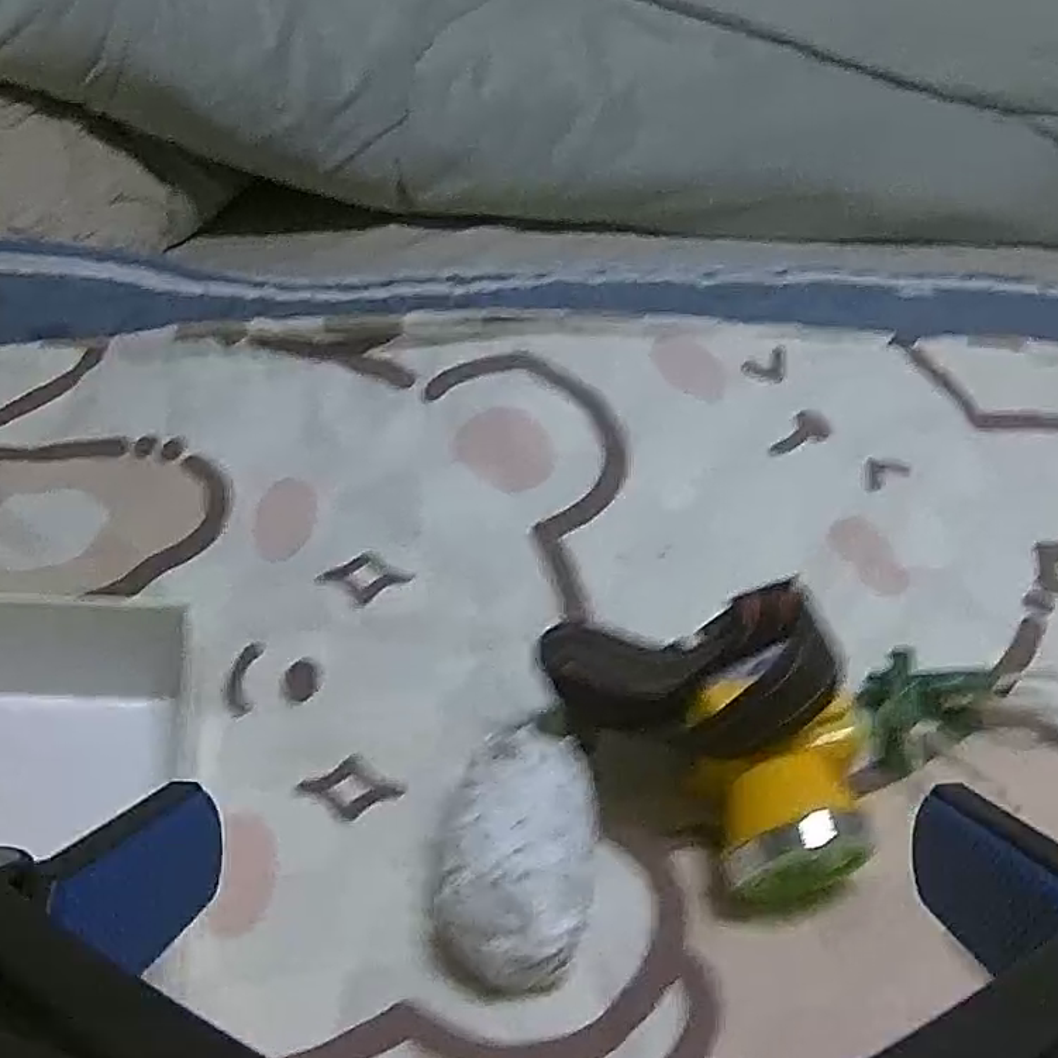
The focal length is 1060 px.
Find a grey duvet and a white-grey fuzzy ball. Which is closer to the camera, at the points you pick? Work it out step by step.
Grey duvet: at (638, 40), depth ~ 67.2 cm
White-grey fuzzy ball: at (509, 865), depth ~ 30.2 cm
Comparison: 30.2 < 67.2
Closer: white-grey fuzzy ball
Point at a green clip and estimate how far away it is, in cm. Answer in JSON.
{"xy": [915, 699], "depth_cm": 38.3}
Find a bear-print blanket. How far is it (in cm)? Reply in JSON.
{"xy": [710, 451], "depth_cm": 48.8}
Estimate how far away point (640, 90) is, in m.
0.659
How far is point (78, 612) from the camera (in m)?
0.355
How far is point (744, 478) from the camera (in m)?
0.481
